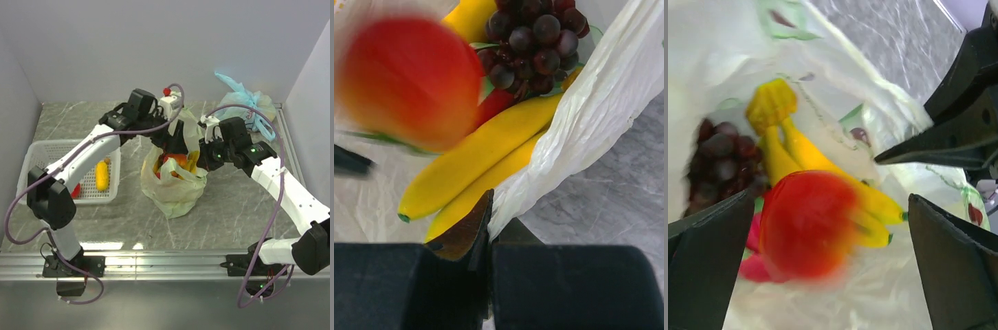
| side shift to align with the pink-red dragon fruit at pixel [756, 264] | left by 7.8 centimeters |
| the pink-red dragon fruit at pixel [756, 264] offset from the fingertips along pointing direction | 1.1 centimeters |
